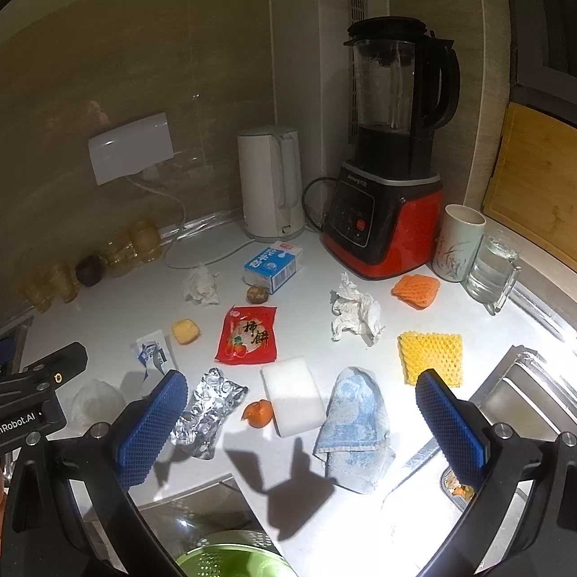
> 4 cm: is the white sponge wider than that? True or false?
true
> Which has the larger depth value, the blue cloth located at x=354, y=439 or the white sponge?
The white sponge.
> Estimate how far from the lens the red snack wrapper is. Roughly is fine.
41 cm from the camera.
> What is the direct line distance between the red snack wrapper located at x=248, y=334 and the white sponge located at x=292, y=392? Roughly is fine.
About 13 cm.
